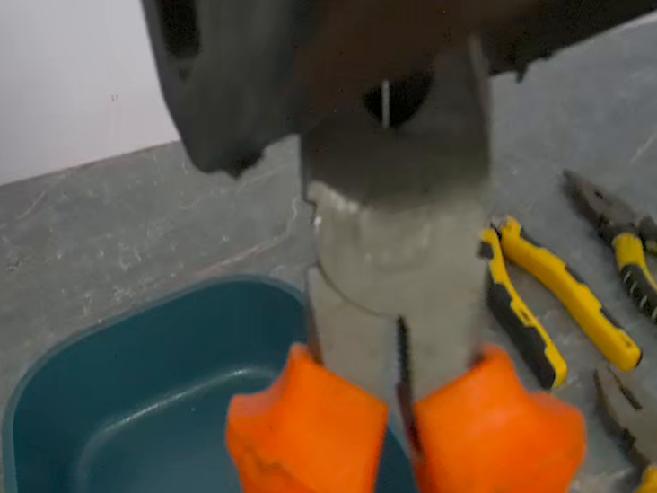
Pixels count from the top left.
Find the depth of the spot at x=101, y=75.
55.7 centimetres
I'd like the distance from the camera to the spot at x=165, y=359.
33.5 centimetres
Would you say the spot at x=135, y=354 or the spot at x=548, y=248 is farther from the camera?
the spot at x=548, y=248
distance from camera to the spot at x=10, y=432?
26.2 centimetres
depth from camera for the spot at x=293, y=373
7.3 centimetres
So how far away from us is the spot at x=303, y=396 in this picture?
7.2 centimetres
